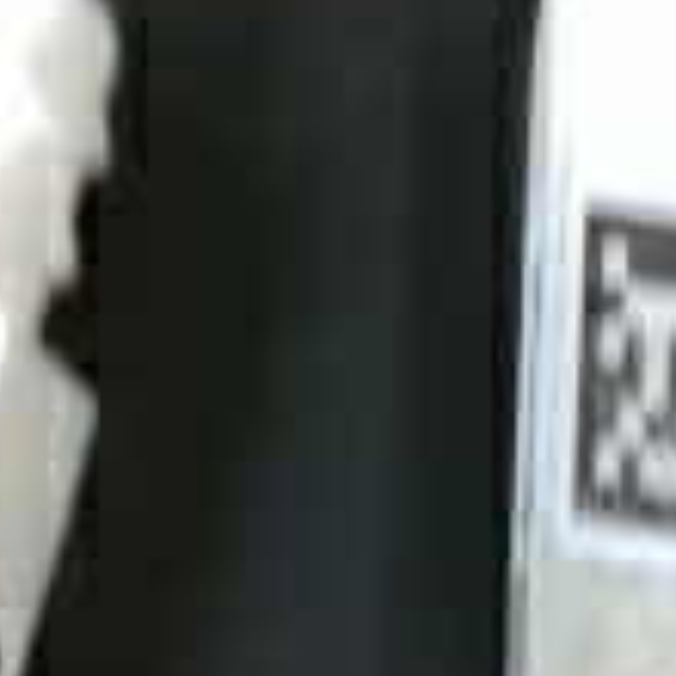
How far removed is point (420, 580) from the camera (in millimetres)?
133

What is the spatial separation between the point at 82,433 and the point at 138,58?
3.2 centimetres

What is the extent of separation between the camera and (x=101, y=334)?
5.53 inches

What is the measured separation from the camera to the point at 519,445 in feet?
0.43

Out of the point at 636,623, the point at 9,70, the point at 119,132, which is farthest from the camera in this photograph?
the point at 119,132

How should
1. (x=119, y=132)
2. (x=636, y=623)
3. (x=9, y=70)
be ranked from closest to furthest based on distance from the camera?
1. (x=636, y=623)
2. (x=9, y=70)
3. (x=119, y=132)

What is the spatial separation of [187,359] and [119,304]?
0.01m

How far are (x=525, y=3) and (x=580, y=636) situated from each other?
60mm

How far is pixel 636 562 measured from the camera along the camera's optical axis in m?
0.10

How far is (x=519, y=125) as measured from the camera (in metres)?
0.14

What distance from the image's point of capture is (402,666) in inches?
5.22

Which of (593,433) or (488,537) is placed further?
(488,537)

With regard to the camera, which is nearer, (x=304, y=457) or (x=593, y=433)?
(x=593, y=433)

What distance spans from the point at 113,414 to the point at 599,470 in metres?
0.07

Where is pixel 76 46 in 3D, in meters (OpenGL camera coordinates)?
(-0.033, 0.021, -0.126)

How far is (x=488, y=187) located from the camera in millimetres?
138

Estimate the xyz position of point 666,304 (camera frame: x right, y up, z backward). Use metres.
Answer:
(0.036, 0.002, -0.104)

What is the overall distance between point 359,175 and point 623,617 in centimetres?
5.6

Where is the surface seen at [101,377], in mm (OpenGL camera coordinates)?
(-33, -3, -140)

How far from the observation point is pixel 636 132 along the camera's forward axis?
0.11 m

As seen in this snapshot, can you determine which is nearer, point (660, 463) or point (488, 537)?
point (660, 463)

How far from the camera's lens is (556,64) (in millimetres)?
111
